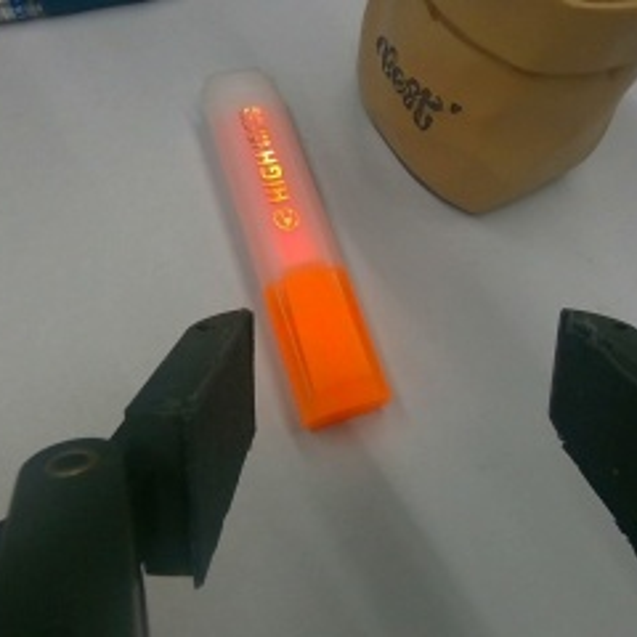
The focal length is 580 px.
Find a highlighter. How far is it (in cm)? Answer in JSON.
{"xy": [327, 351], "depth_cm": 14.8}
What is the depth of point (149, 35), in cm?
20.7
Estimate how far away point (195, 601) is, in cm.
13.4
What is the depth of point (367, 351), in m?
0.151
